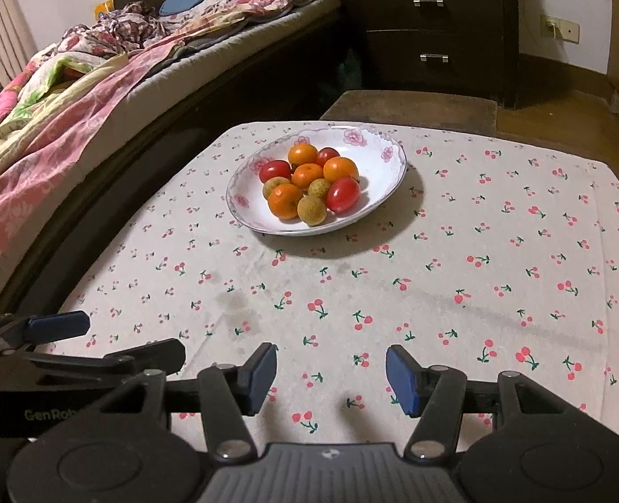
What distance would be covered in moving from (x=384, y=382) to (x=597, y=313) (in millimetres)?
178

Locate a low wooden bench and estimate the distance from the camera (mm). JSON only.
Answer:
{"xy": [407, 107], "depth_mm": 481}

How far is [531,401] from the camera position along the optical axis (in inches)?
2.56

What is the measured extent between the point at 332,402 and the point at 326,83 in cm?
93.1

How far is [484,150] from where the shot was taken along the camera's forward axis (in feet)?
1.073

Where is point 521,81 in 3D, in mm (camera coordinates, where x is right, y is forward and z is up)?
(847, 1014, 721)

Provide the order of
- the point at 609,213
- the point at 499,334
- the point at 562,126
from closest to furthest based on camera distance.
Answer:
the point at 499,334
the point at 609,213
the point at 562,126

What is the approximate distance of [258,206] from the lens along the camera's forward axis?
0.345m

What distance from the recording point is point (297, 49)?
75.0cm

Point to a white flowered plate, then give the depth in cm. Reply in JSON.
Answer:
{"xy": [385, 166], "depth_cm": 33.2}

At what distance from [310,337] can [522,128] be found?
973 millimetres

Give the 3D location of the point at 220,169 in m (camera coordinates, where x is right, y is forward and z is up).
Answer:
(-0.125, 0.445, 0.116)

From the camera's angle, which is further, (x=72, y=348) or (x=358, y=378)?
(x=72, y=348)

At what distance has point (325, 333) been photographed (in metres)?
0.240

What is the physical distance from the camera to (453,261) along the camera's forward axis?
0.825 ft

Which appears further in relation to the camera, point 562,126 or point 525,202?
point 562,126

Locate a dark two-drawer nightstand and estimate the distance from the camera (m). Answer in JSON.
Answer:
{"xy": [434, 29], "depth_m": 0.815}

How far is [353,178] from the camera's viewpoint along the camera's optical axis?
0.320 metres

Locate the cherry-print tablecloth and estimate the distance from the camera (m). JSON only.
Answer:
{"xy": [482, 277], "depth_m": 0.233}

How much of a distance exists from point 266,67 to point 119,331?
627mm

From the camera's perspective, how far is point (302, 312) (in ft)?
0.846
